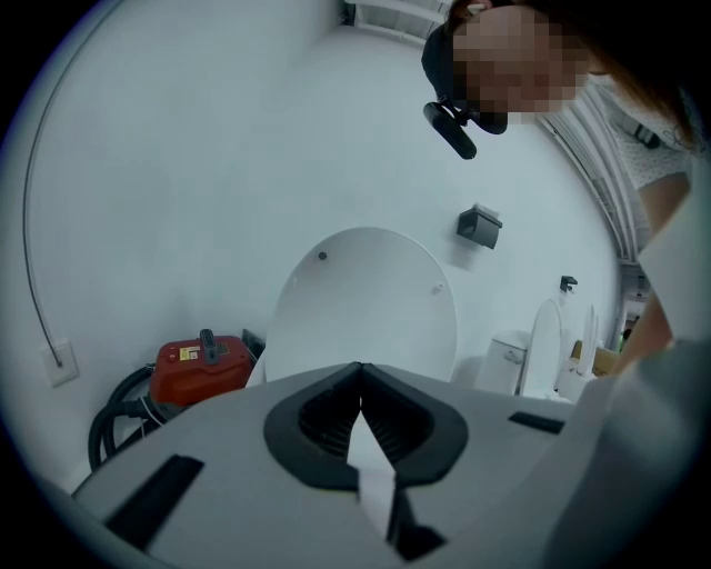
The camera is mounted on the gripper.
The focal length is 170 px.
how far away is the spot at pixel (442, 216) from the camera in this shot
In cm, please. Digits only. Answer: 66.3
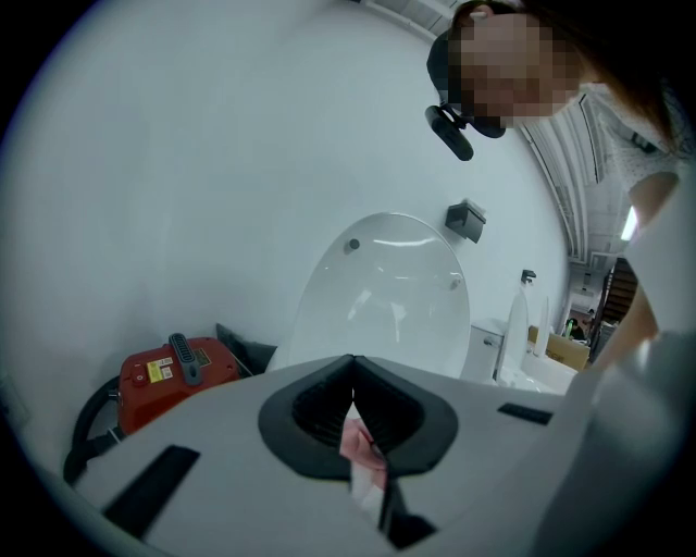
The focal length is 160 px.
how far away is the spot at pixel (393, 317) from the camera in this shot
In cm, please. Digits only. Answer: 26.9
